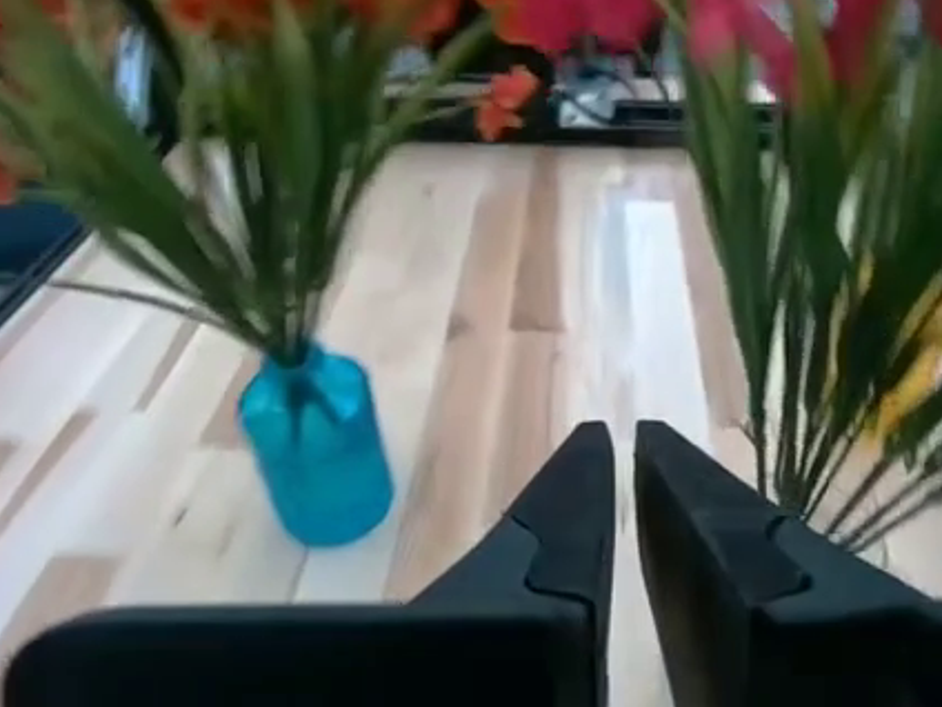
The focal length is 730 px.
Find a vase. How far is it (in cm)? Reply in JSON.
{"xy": [305, 405], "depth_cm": 33.3}
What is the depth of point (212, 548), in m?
0.379
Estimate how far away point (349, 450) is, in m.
0.352
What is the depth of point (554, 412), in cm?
45.5
